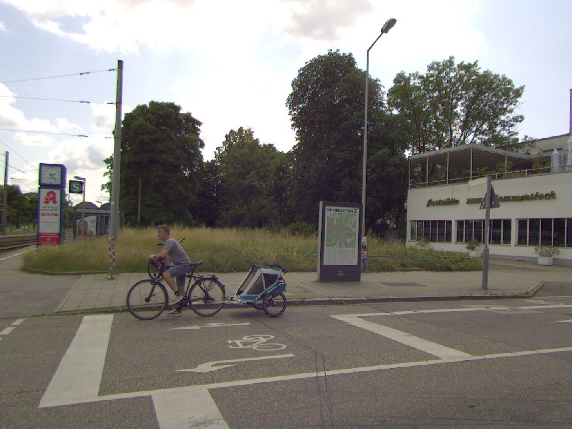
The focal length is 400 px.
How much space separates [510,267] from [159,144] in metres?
47.2

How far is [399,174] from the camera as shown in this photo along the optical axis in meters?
34.6

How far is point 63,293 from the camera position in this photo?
28.2ft

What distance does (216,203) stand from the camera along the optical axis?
7025 cm

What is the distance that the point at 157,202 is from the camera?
56.8 meters

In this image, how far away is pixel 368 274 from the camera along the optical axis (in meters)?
13.1

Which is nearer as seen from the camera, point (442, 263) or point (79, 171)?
point (442, 263)

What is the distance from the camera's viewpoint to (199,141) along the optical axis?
5832 centimetres

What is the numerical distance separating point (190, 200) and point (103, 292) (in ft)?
196

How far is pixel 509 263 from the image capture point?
66.2 ft

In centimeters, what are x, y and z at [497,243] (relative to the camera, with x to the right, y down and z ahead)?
(1306, 173, 2499)

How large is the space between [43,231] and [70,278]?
6726mm

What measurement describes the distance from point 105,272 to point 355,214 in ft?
24.6

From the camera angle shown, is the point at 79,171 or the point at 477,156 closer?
the point at 79,171

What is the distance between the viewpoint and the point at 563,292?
1215 centimetres

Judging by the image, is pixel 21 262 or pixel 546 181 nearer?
pixel 21 262

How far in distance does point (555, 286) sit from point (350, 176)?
2144cm

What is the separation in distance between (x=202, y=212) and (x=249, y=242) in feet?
176

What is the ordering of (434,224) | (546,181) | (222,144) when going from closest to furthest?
(546,181) < (434,224) < (222,144)

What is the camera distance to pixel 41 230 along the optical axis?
15.3 m

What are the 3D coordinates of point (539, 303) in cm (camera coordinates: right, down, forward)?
(604, 205, 959)

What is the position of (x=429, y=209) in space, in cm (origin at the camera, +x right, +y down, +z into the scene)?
(1057, -36, 2980)

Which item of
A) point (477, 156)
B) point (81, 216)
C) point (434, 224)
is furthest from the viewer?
point (477, 156)
